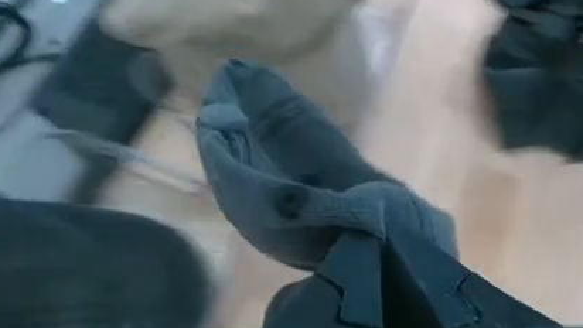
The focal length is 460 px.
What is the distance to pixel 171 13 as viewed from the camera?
0.873 ft

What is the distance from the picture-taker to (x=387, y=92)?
1.501 feet

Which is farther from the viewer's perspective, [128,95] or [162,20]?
[128,95]

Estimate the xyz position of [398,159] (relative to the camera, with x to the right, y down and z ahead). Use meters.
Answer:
(0.101, -0.005, 0.427)

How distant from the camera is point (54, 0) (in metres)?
1.630

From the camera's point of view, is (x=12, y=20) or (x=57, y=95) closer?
(x=57, y=95)

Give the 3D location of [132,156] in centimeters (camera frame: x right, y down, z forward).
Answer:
(-14.6, -0.8, 43.7)

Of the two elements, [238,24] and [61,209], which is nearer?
[238,24]

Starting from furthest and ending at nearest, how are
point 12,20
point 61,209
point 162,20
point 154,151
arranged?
point 12,20
point 154,151
point 61,209
point 162,20

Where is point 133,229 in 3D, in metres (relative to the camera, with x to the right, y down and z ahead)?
(-0.117, 0.049, 0.355)

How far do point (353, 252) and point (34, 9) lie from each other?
6.084 feet

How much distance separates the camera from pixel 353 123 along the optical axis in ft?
1.433

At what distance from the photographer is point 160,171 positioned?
0.431 metres

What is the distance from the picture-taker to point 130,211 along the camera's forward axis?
0.415 metres

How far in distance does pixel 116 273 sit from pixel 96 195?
123 mm

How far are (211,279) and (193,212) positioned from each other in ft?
0.202

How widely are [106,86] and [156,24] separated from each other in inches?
8.35

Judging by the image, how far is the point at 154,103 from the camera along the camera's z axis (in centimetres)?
45.8

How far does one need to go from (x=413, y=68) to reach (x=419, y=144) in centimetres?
9.0

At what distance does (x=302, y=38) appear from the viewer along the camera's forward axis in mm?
316

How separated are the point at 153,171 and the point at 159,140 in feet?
0.105

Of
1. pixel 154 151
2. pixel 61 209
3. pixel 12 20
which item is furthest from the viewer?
pixel 12 20

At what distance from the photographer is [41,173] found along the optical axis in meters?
0.420
